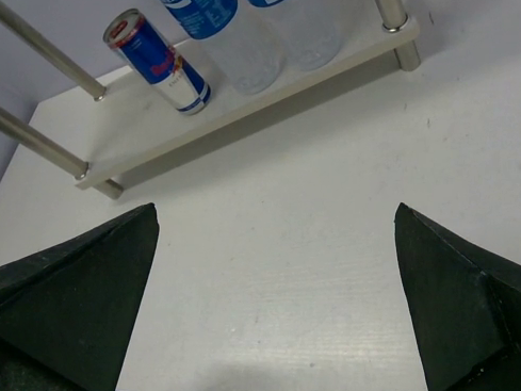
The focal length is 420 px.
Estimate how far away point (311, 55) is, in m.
0.47
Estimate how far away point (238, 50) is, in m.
0.46
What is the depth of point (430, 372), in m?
0.11
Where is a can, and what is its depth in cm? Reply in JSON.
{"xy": [129, 36], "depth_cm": 44.0}
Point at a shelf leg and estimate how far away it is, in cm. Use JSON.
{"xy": [16, 22], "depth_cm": 55.8}
